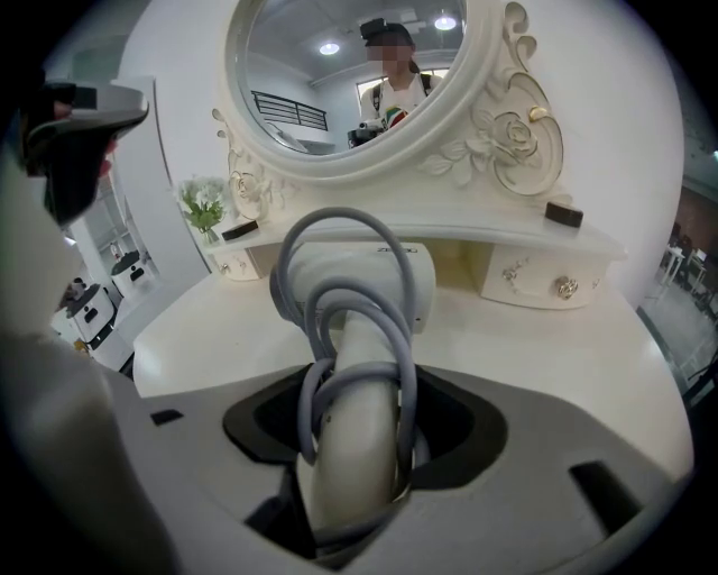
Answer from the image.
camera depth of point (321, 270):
114 millimeters
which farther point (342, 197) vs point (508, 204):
point (342, 197)
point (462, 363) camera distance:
124 millimeters
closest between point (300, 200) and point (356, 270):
point (356, 270)
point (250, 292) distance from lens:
286 millimeters
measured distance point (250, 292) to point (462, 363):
341 millimeters
